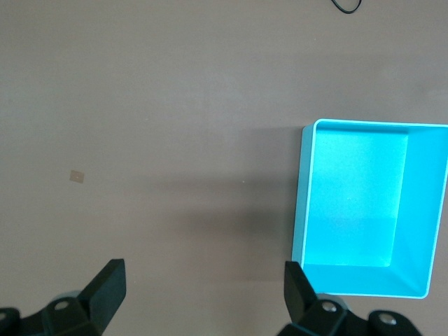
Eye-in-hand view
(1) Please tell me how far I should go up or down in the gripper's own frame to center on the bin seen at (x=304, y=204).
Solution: 45 mm down
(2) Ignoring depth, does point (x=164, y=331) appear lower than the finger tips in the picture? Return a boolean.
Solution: true
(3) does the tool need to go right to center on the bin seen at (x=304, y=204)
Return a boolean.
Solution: true
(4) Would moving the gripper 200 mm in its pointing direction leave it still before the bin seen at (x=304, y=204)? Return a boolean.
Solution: true
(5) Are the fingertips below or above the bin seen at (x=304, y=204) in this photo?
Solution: below
